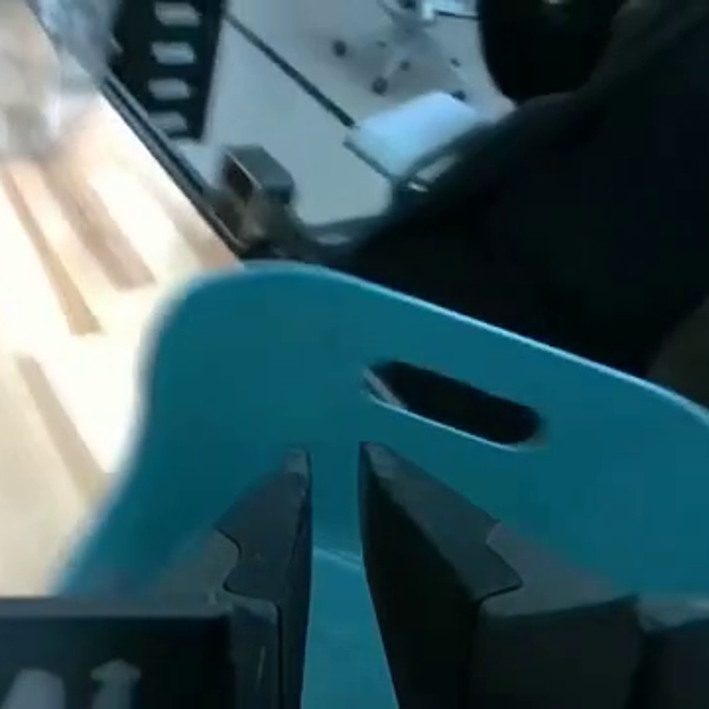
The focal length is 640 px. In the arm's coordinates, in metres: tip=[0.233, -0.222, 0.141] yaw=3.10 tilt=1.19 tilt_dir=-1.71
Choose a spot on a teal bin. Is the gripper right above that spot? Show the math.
Teal bin: at (635, 489)
Spot straight below the gripper: below the picture
Gap right in the picture ≈ 0.121 m
Gap up in the picture ≈ 0.054 m
Picture right, in the arm's axes = (cos(yaw), sin(yaw)) = (cos(3.10), sin(3.10)) = (-0.999, 0.042)
Picture up, in the arm's axes = (-sin(yaw), cos(yaw)) = (-0.042, -0.999)
Move = gap right × picture right + gap up × picture up = 0.121 × (-0.999, 0.042) + 0.054 × (-0.042, -0.999) = (-0.123, -0.049) m
Goal = tip + move = (0.233, -0.222) + (-0.123, -0.049) = (0.110, -0.271) m
Distance to move = √((-0.123)² + (-0.049)²) = 0.132 m
Lined up (within 0.02 m)? 0.132 ≥ 0.02, so no
